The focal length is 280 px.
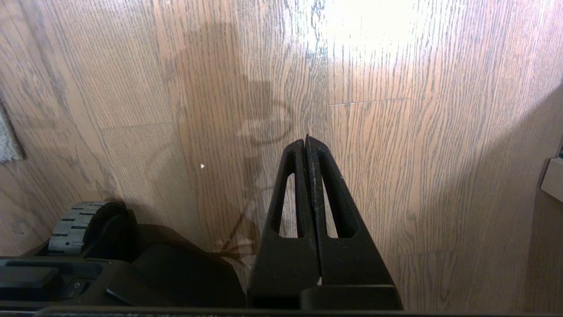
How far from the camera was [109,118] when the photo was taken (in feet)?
1.525

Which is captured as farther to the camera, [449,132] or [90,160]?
[90,160]

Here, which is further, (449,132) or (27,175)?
(27,175)

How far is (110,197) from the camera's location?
20.60 inches

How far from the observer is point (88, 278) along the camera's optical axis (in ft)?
1.144

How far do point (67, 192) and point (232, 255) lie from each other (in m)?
0.330

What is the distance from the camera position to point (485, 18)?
1.240 ft

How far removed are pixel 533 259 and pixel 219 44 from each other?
0.685 metres

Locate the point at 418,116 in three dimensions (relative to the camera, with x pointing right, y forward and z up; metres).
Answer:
(0.217, 0.440, 0.059)

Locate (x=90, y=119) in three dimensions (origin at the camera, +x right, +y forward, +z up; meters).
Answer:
(-0.314, 0.466, 0.058)

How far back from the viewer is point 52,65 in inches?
17.09

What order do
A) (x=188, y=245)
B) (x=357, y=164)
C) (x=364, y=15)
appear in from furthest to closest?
(x=188, y=245)
(x=357, y=164)
(x=364, y=15)

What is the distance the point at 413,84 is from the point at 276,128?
8.74 inches

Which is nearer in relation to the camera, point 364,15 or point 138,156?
point 364,15

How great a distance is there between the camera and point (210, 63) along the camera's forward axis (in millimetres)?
429

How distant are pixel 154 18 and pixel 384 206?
1.553ft

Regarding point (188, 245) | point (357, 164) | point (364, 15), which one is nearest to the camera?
point (364, 15)

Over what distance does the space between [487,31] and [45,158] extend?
2.398ft

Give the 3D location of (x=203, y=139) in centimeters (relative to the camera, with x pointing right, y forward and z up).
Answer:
(-12.8, 47.6, 2.6)

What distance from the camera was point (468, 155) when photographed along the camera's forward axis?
0.450 m

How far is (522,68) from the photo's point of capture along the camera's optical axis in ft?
1.305

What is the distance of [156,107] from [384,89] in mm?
361

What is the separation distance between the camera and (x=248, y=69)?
43.2 cm
